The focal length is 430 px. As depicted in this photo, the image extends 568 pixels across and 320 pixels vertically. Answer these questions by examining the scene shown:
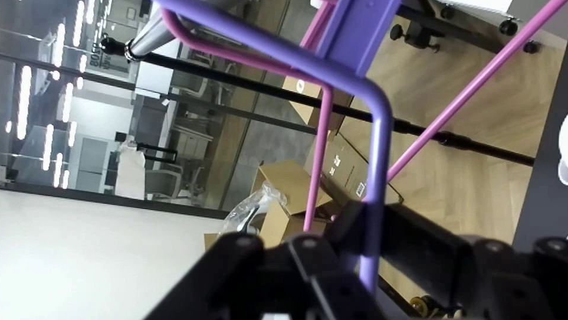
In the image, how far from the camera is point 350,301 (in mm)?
93

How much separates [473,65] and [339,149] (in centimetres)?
135.0

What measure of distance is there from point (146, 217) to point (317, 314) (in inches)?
152.57

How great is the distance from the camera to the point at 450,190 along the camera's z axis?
211.2cm

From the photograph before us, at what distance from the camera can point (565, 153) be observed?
2.008 ft

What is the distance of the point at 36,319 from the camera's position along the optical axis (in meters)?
2.516

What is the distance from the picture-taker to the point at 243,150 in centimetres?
457.7

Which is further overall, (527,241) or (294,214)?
(294,214)

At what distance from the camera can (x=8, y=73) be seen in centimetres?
366.4

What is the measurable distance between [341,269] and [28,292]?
10.288 ft

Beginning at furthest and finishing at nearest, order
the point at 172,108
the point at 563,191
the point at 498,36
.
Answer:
1. the point at 172,108
2. the point at 498,36
3. the point at 563,191

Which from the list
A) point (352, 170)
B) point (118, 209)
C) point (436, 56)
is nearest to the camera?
point (436, 56)

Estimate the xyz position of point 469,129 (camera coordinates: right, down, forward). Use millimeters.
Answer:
(899, -147, 2084)

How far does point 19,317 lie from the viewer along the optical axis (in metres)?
2.501

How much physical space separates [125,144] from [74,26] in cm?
113.0

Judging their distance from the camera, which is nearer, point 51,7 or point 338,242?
point 338,242

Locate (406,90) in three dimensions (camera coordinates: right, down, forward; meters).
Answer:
(0.750, -0.422, 2.641)

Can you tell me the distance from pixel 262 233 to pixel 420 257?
2907 millimetres

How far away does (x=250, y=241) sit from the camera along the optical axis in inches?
4.83

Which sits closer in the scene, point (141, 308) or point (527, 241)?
point (527, 241)

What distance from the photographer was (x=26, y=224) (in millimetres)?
3324

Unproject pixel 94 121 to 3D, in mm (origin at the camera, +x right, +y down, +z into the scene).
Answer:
(-1788, -356, 4152)

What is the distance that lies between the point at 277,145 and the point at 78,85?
192.1 cm
